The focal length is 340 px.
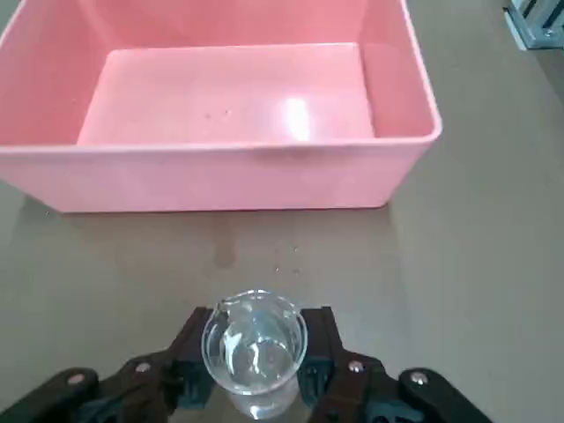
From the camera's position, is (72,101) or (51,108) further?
(72,101)

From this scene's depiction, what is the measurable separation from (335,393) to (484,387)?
0.21 metres

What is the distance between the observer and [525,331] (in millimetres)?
252

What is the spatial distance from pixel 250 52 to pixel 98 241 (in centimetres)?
26.7

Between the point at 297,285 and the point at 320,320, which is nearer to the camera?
the point at 320,320

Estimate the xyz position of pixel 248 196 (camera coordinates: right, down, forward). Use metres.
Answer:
(-0.030, -0.015, 0.275)

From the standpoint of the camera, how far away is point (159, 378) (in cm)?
9.7

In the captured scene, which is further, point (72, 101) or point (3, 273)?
point (72, 101)

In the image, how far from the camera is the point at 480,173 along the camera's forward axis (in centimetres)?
31.8

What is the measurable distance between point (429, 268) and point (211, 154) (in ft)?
0.63

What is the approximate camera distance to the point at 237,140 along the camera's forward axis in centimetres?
33.6

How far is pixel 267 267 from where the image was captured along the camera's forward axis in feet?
0.92

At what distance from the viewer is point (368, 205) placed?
0.30 metres

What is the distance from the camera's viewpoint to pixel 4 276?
28.1cm

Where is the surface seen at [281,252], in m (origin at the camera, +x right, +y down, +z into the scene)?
(-0.003, 0.031, 0.286)

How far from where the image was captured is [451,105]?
1.175ft

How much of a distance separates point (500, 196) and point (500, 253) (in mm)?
56

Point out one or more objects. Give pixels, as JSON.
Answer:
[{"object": "small glass beaker", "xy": [256, 349]}]
